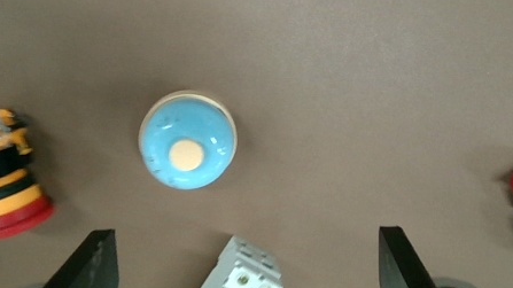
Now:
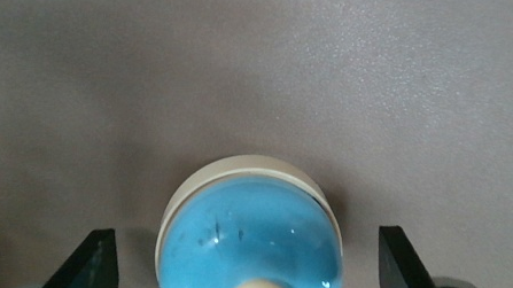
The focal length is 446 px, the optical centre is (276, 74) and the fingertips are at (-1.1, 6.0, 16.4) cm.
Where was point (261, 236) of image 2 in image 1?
[189, 123]
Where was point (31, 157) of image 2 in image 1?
[73, 97]
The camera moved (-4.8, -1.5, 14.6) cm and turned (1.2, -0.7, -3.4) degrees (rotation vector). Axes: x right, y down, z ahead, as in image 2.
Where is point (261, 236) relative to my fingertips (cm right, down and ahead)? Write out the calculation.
In image 1: (189, 123)
Lens distortion: small
Corrected for the turn = (189, 123) rotated by (-1.2, 0.7, 3.4) degrees = (191, 127)
Disparity in y = 127 - 236 = -109 px
Pixels from centre = 127 - 74 = 53 px
Depth = (focal length * move down - pixels from centre * move ahead) / disparity = (446 * (-1.5) - 53 * 14.6) / (-109) = (-669 - 773.8) / (-109) = -1442.8 / (-109) = 13.2 cm
Right of the camera = (x - centre x) * depth / focal length = (261 - 276) * 13.2 / 446 = -0.4 cm
Down from the camera = (y - centre y) * depth / focal length = (236 - 74) * 13.2 / 446 = 4.8 cm
Offset = (right, down, depth) - fingertips = (-0.4, 4.8, 13.2) - (-1.1, 6.0, 16.4) = (0.7, -1.2, -3.2) cm
Between the fingers? maybe
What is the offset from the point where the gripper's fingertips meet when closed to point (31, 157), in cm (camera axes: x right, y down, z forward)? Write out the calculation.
In image 1: (73, 97)
Lens distortion: small
Corrected for the turn = (73, 97) rotated by (-1.2, 0.7, 3.4) degrees = (78, 94)
Disparity in y = 94 - 157 = -63 px
Pixels from centre = 94 - 74 = 20 px
Depth = (focal length * move down - pixels from centre * move ahead) / disparity = (446 * (-1.5) - 20 * 14.6) / (-63) = (-669 - 292) / (-63) = -961 / (-63) = 15.3 cm
Right of the camera = (x - centre x) * depth / focal length = (31 - 276) * 15.3 / 446 = -8.4 cm
Down from the camera = (y - centre y) * depth / focal length = (157 - 74) * 15.3 / 446 = 2.8 cm
Offset = (right, down, depth) - fingertips = (-8.4, 2.8, 15.3) - (-1.1, 6.0, 16.4) = (-7.3, -3.2, -1.1) cm
Between the fingers? no
